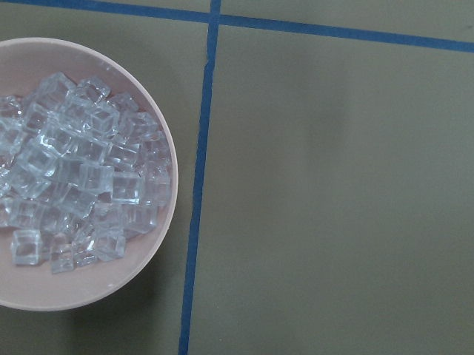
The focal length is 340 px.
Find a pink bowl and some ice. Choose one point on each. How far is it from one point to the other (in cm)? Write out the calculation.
Pink bowl: at (28, 59), depth ~ 26.7 cm
Ice: at (27, 244), depth ~ 30.4 cm
Offset across the image ~ 15.4 cm
Depth offset = 30.4 - 26.7 = 3.7 cm
Distance = sqrt(offset across the image**2 + depth offset**2) = sqrt(15.4**2 + 3.7**2) = 15.8 cm
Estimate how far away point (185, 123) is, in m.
0.350
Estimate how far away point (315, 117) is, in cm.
35.4
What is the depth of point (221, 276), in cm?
36.1
